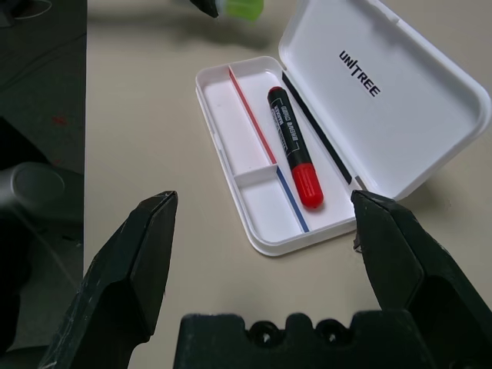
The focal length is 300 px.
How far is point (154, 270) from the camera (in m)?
0.092
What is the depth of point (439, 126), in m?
0.170
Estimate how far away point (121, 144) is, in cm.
26.3
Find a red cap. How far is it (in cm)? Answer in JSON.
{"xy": [304, 176], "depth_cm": 22.1}
